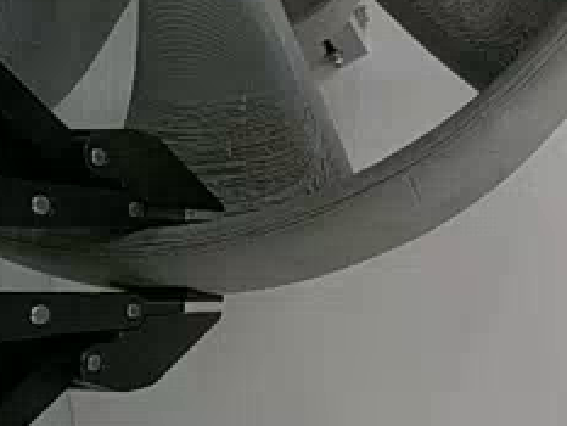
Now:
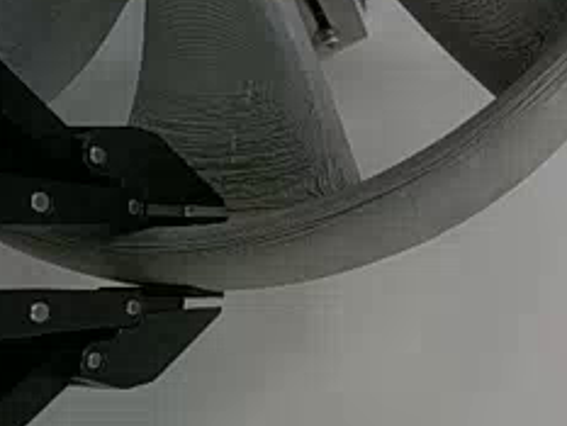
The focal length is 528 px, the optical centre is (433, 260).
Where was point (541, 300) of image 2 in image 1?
[500, 357]
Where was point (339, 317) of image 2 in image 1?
[348, 368]
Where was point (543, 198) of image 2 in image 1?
[503, 278]
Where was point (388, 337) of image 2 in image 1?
[386, 383]
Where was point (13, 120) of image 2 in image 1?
on the gripper
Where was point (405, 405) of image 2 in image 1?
out of view
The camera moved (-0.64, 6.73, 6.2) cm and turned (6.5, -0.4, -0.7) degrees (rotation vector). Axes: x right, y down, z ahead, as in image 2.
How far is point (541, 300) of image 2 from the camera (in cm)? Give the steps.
In image 1: (500, 357)
Lens distortion: small
Without the rotation = (500, 357) rotated by (-6.5, 0.4, 0.7) degrees = (504, 422)
Shift in y = 422 - 300 = 122 px
Pixels from centre = 422 - 260 = 162 px
Depth = (focal length * move down - pixels from centre * move ahead) / shift = (528 * 6.73 - 162 * 6.2) / 122 = (3553.44 - 1004.4) / 122 = 2549.04 / 122 = 20.9 cm
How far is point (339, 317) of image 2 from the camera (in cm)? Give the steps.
In image 1: (348, 368)
Lens distortion: small
Without the rotation = (348, 368) rotated by (-6.5, 0.4, 0.7) degrees = (348, 431)
Shift in y = 431 - 317 = 114 px
Pixels from centre = 431 - 260 = 171 px
Depth = (focal length * move down - pixels from centre * move ahead) / shift = (528 * 6.73 - 171 * 6.2) / 114 = (3553.44 - 1060.2) / 114 = 2493.24 / 114 = 21.9 cm
